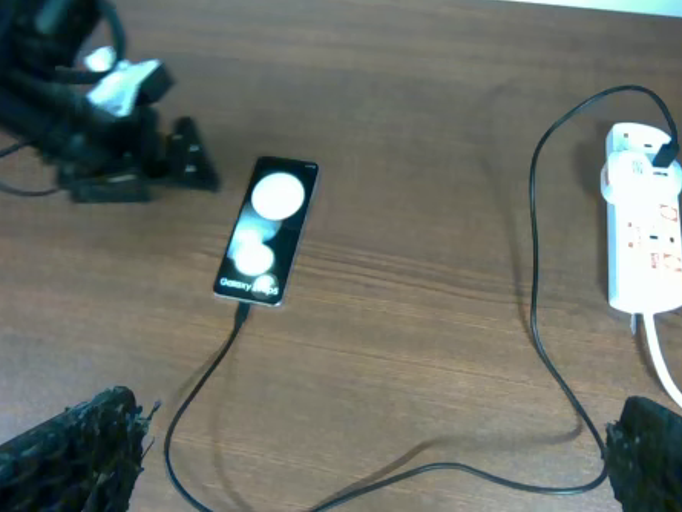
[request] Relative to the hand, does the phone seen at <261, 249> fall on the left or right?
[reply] left
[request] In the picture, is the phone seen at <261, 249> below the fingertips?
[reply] no
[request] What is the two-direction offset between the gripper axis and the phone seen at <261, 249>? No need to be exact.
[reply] left by 0.13 m, then down by 0.15 m
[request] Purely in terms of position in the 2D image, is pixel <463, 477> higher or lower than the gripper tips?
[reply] lower
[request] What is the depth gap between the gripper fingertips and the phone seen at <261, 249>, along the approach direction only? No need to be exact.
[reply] approx. 0.38 m
